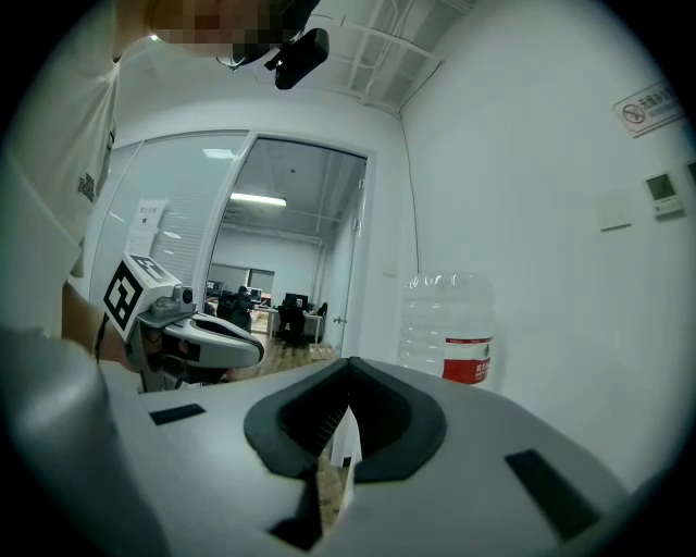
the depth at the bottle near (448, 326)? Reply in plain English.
Somewhere near 31 cm.

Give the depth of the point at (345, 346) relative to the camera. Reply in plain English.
Maybe 92 cm.

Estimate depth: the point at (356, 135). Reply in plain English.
Maybe 111 cm.

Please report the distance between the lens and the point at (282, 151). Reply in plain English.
Its depth is about 242 cm.

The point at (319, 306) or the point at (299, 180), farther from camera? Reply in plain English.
the point at (319, 306)

